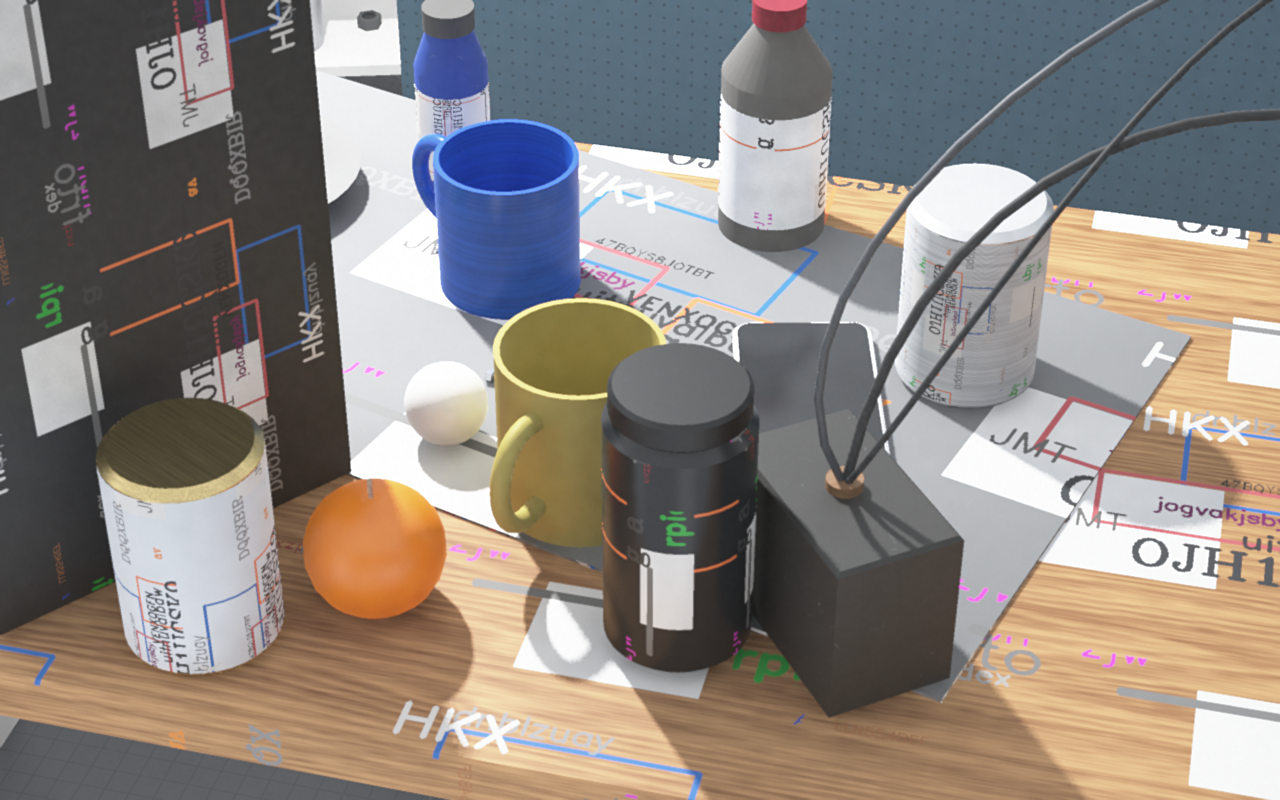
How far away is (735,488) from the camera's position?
3.447ft

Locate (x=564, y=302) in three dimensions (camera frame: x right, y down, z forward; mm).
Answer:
(-37, -48, 1192)

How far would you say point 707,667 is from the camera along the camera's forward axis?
1105 millimetres

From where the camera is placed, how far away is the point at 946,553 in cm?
105.6

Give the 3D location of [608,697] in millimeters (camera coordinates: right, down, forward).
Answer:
(-14, 135, 1101)

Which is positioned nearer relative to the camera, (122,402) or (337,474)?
(122,402)

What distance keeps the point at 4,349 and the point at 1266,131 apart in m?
0.979

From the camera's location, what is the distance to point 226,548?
106.9 centimetres

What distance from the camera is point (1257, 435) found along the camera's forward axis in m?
1.258

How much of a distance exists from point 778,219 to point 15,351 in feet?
1.585

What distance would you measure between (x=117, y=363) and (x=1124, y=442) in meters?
0.513

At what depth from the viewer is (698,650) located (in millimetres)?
1096

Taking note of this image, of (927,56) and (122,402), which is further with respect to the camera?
(927,56)

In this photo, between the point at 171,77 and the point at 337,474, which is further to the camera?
the point at 337,474

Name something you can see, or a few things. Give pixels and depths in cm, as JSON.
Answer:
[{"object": "can", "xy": [192, 535], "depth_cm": 105.8}, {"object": "mug", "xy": [557, 428], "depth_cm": 114.0}]

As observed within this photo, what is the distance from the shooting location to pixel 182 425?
108.2 cm

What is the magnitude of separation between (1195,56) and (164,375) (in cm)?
48.2

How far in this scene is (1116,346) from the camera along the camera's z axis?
51.89 inches
